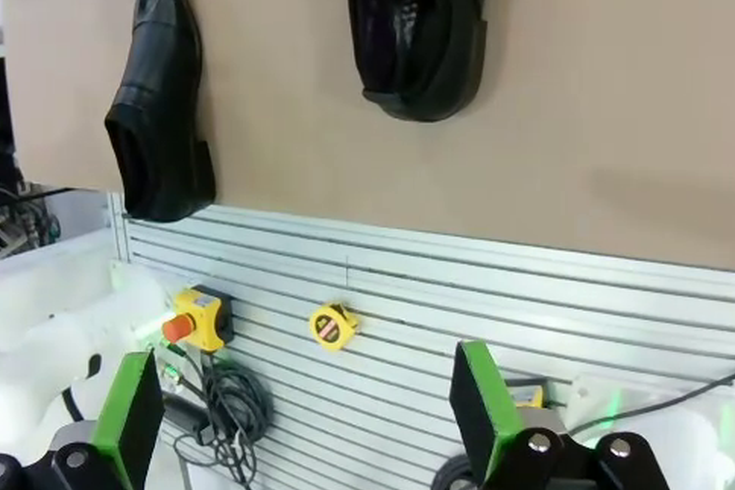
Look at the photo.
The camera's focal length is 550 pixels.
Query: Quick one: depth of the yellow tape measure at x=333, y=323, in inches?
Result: About 27.5 inches
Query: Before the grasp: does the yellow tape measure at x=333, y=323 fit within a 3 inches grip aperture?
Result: Yes
